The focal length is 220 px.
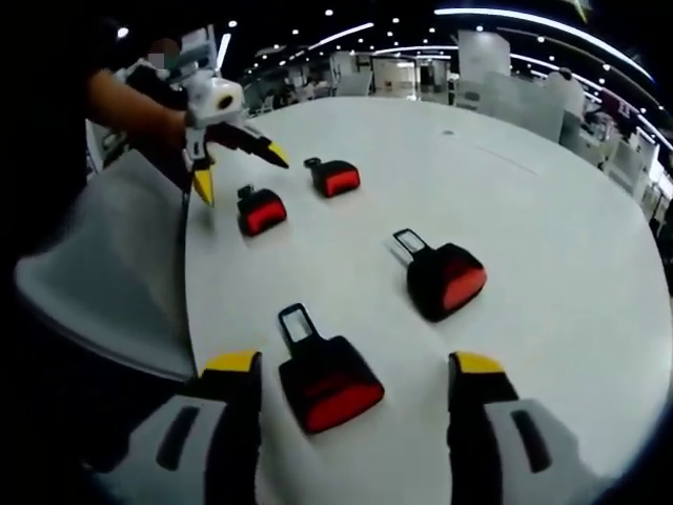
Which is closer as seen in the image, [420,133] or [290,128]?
[420,133]

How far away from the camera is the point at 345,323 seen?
15.7 centimetres

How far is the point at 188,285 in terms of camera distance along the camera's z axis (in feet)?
0.665

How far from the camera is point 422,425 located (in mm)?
98

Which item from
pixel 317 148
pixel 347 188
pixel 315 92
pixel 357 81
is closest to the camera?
pixel 347 188

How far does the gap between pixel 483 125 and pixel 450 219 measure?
65.1cm

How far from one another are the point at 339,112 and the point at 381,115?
242mm

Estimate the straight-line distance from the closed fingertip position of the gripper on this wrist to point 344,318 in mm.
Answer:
38

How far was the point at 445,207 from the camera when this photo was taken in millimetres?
238

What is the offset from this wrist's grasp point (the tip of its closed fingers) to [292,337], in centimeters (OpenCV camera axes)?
(-4.2, -0.3, 2.7)

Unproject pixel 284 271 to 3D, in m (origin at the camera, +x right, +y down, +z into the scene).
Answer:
(-0.056, 0.013, 0.199)

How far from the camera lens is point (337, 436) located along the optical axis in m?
0.101

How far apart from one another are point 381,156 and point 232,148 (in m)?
0.257

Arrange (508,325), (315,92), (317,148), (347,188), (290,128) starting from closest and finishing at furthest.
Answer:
(508,325) → (347,188) → (317,148) → (290,128) → (315,92)

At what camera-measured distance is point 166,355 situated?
0.423 ft

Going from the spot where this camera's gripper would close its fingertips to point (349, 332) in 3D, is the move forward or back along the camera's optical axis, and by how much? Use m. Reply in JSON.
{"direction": "forward", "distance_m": 0.025}

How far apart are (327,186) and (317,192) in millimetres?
35

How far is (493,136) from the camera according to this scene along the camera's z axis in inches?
18.67

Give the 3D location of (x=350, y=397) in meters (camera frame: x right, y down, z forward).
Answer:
(0.003, 0.072, 0.099)

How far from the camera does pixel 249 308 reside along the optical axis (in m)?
0.175

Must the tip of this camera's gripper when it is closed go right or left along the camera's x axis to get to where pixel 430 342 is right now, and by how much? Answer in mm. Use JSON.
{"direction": "right", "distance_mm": 55}

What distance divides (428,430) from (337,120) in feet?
2.636

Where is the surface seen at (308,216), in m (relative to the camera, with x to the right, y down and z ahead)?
(-0.043, -0.049, 0.256)

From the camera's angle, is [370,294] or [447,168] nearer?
[370,294]

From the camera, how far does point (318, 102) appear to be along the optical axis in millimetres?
1262

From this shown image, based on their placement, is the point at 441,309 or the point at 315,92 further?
the point at 315,92

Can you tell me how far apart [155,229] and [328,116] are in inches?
29.91
